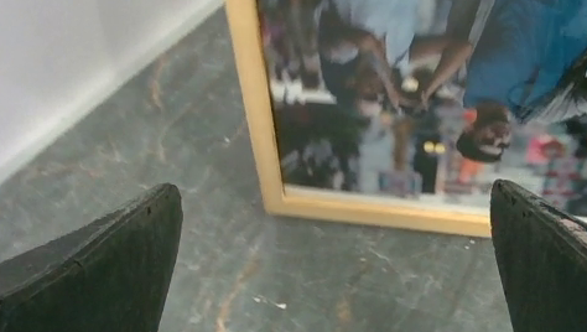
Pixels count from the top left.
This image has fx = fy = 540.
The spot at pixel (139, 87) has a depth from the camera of sixty-four centimetres.
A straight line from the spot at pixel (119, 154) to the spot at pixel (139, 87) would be nine centimetres long.
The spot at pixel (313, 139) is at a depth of forty-five centimetres.
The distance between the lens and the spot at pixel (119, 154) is sixty centimetres.
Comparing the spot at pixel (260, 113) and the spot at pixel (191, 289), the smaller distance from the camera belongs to the spot at pixel (260, 113).
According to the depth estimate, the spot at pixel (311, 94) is forty-two centimetres from the camera.
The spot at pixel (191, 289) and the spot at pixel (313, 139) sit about nineteen centimetres from each other.
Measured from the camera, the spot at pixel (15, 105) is sixty centimetres away.
